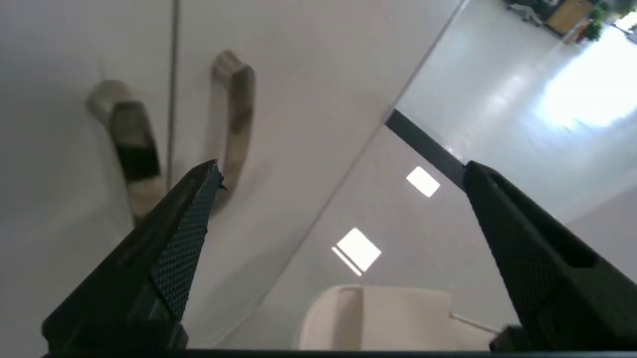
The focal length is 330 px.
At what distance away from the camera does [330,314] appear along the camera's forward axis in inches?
9.99

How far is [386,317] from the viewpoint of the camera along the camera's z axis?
0.253m

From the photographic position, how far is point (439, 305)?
0.878ft
